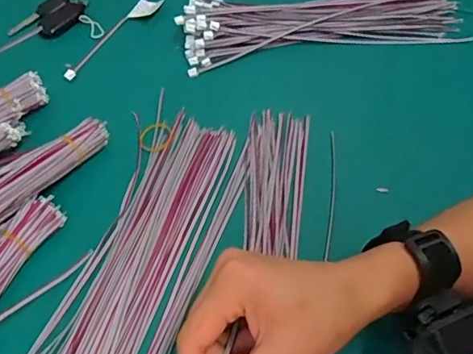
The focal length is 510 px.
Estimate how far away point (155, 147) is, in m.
0.486
